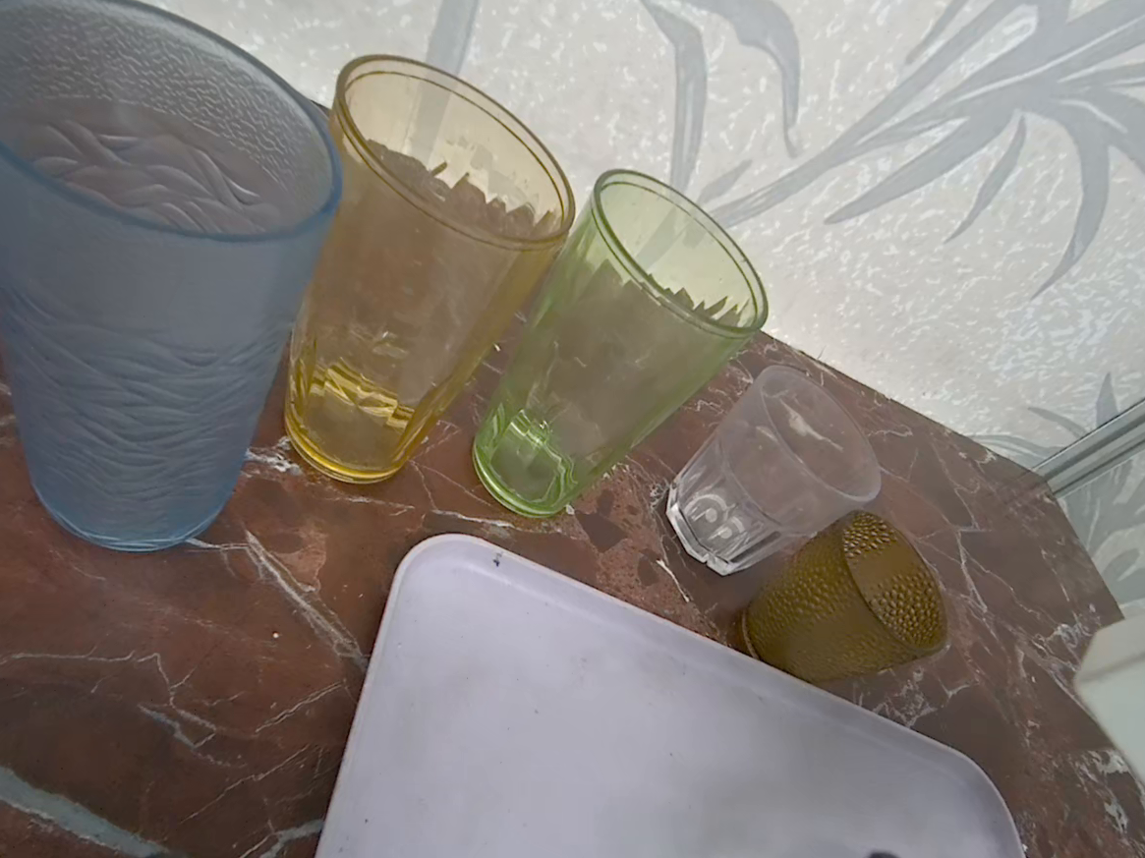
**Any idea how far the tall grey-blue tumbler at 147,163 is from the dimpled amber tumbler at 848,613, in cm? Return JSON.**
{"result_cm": 32.2}

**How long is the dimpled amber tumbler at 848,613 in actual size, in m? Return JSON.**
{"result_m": 0.091}

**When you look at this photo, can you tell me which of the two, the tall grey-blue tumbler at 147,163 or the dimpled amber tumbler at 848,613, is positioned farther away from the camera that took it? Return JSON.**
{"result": "dimpled amber tumbler"}

